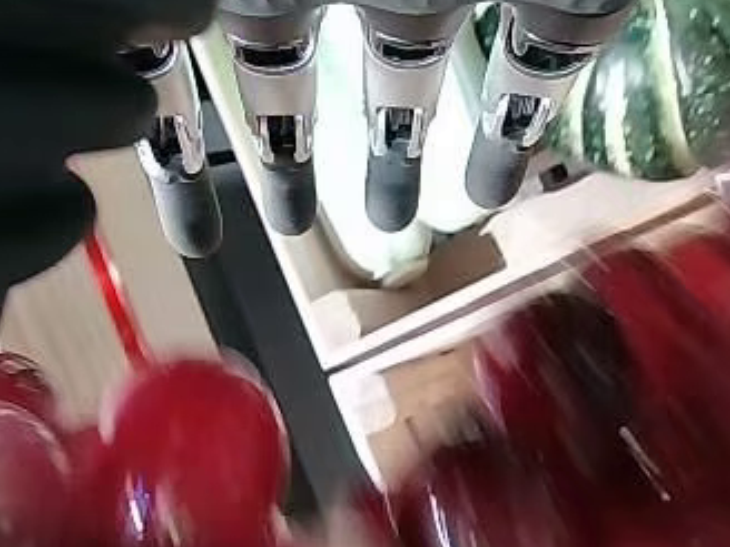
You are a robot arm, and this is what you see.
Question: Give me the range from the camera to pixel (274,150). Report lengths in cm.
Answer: ~16.9 centimetres

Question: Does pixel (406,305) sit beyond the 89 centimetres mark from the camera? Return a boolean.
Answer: false

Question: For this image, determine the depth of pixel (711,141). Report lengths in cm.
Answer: ~35.8 centimetres

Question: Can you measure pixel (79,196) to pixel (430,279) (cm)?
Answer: ~39.1 centimetres

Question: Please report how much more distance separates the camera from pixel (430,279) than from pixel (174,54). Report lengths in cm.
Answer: ~32.0 centimetres

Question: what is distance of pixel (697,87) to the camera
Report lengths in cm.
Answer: ~35.0 centimetres

